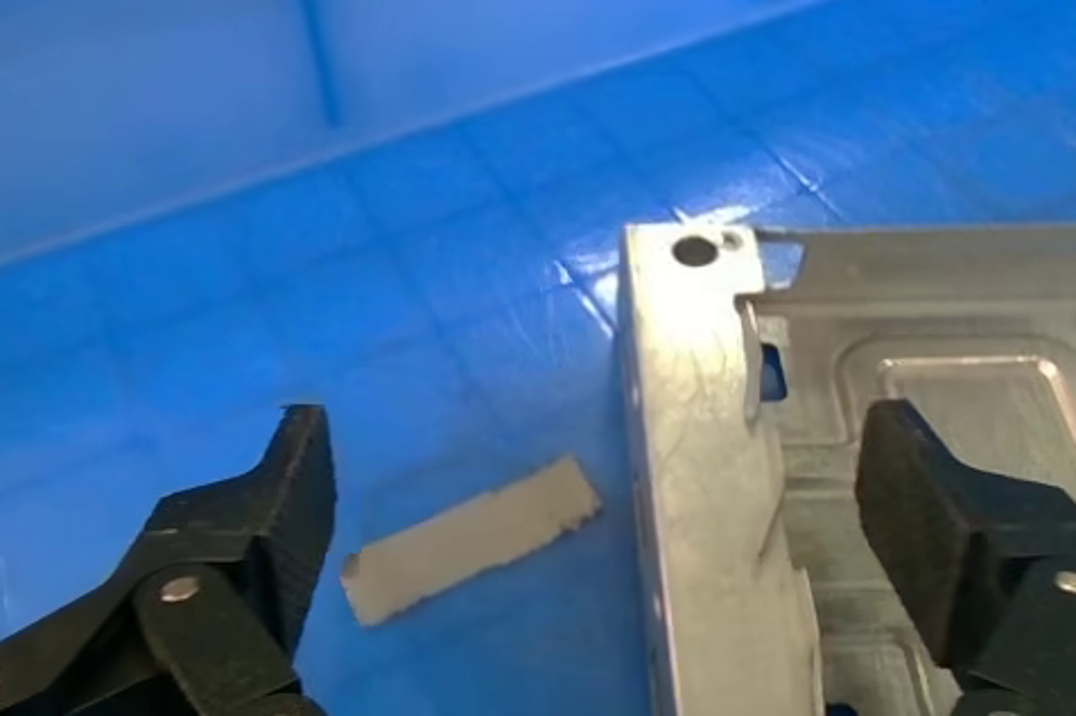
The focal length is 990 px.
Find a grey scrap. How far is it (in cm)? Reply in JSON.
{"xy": [471, 540], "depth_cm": 26.6}
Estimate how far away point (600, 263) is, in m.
0.333
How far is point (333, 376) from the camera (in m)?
0.305
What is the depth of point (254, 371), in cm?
30.7
